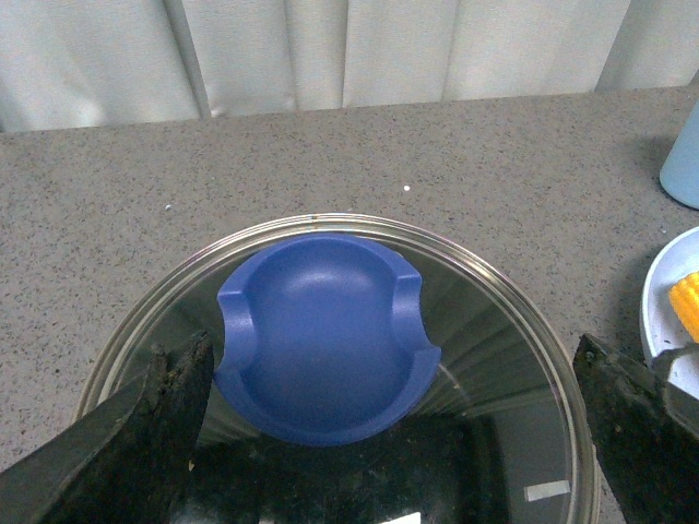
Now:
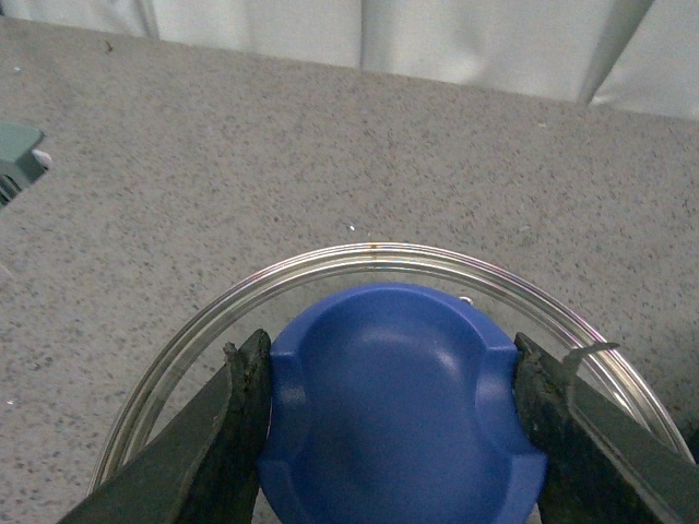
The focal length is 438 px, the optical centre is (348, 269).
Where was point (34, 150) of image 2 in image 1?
out of view
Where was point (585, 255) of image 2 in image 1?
[166, 260]
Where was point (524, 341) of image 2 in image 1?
on the gripper
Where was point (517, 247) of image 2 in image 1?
[107, 270]
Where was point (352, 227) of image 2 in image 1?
out of view
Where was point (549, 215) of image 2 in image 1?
[143, 232]
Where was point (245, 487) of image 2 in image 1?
on the gripper
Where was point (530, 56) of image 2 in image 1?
[130, 92]
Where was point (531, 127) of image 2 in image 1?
[147, 153]
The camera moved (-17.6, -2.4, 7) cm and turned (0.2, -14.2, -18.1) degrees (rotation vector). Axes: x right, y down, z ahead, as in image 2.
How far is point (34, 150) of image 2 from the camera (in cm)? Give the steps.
Match in image 1: out of view, so can't triangulate
Depth by eye ~ 30.7 cm
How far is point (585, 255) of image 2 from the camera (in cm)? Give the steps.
Match in image 1: (166, 260)
Lens distortion: small
Without the rotation = (166, 260) rotated by (-0.2, 14.2, 18.1) degrees = (293, 226)
Shift in x = 293 - 585 = -292 px
Pixels from centre = 293 - 348 = -55 px
Depth = (focal length * move right - pixels from centre * move ahead) / shift = (438 * (-17.6) - (-55) * 7) / (-292) = (-7708.8 - (-385)) / (-292) = -7323.8 / (-292) = 25.1 cm
